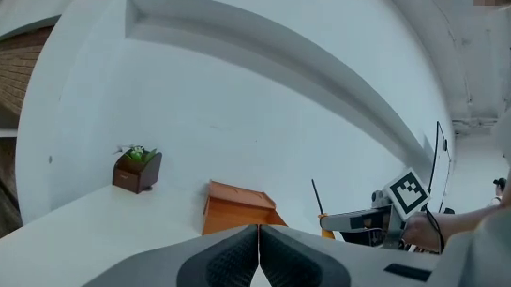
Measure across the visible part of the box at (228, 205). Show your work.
Physical size ≈ 26.8 cm
Opposite edges: (204, 208), (273, 200)
Apparent size = sqrt((273 - 204)^2 + (208 - 200)^2) = 69 px
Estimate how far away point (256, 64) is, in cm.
59.5
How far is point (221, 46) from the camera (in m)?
0.546
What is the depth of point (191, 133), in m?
0.556
